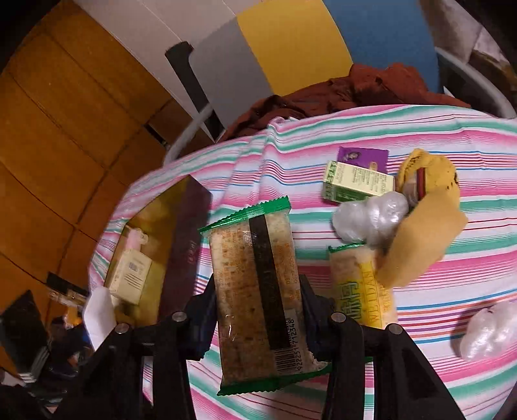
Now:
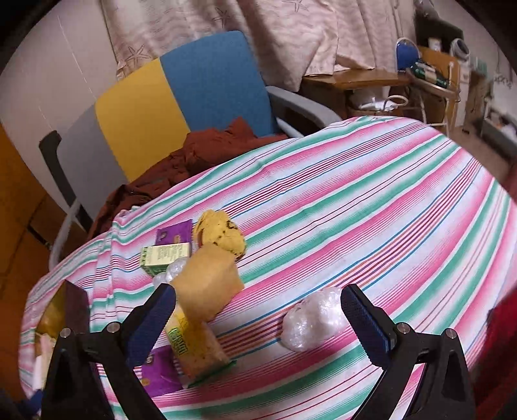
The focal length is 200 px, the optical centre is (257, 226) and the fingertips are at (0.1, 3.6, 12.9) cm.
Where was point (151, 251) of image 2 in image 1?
[342, 169]
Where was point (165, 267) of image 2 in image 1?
[362, 195]
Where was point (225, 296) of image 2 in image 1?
[431, 261]
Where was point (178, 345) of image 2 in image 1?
[350, 307]
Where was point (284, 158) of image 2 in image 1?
[480, 131]
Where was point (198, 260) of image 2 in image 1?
[434, 206]
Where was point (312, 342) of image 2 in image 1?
[481, 356]
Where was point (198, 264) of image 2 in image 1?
[433, 209]
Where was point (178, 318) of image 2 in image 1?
[361, 269]
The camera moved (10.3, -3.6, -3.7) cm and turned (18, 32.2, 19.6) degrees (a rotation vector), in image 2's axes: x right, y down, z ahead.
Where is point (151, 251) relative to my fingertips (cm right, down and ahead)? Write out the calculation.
Same point in image 1: (342, 169)
Lens distortion: too large to triangulate
Depth ≈ 23.9 cm
Right of the camera ≈ -14.2 cm
Down from the camera ≈ 3.3 cm
From the fingertips = (right, down, depth) − fingertips = (-14.2, 3.3, 23.9) − (0.1, 3.6, 12.9) = (-14.3, -0.3, 11.0) cm
Between the fingers? no
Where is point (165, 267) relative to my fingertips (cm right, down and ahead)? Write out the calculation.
Same point in image 1: (362, 195)
Lens distortion: too large to triangulate
Depth ≈ 23.5 cm
Right of the camera ≈ -11.8 cm
Down from the camera ≈ 5.2 cm
From the fingertips = (right, down, depth) − fingertips = (-11.8, 5.2, 23.5) − (0.1, 3.6, 12.9) = (-11.9, 1.6, 10.6) cm
Between the fingers? no
